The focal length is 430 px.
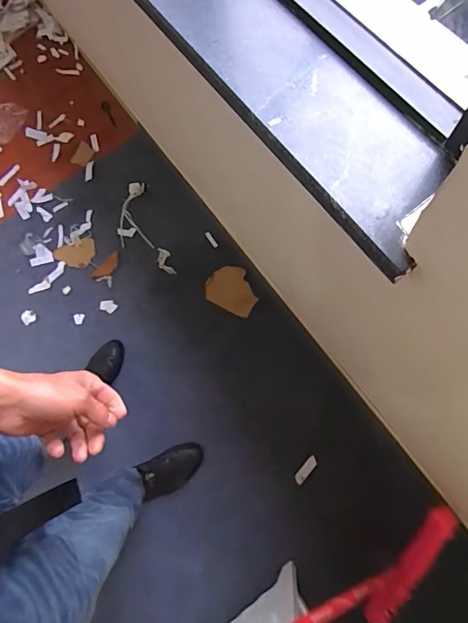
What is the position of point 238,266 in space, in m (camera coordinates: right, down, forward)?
(0.018, -0.156, 1.439)

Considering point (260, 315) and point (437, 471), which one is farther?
point (260, 315)

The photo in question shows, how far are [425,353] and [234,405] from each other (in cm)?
57.4

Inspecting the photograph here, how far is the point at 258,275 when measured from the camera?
1.416m

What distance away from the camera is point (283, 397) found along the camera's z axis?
135.5 centimetres

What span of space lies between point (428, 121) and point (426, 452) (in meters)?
0.976

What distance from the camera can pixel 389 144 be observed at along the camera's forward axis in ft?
1.546

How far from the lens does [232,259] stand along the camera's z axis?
1.452 m

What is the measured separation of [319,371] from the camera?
133.0 centimetres

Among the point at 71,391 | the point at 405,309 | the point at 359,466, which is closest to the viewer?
the point at 71,391

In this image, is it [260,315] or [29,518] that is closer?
[29,518]

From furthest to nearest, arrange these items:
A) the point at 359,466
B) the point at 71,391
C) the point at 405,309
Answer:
the point at 359,466
the point at 405,309
the point at 71,391

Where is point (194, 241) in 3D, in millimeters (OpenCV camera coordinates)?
(-134, -242, 1476)

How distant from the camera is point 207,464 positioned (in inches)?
53.54

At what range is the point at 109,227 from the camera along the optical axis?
4.968ft

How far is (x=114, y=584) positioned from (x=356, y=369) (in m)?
0.831

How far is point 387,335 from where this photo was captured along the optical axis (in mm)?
1184

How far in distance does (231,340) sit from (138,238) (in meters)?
0.473

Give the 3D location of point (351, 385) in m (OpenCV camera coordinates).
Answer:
(0.345, 0.208, 1.294)

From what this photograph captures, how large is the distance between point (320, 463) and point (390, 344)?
1.313ft

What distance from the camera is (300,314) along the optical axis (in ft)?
4.437

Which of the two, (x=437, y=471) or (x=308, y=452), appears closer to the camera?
(x=437, y=471)

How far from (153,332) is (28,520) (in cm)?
94.8
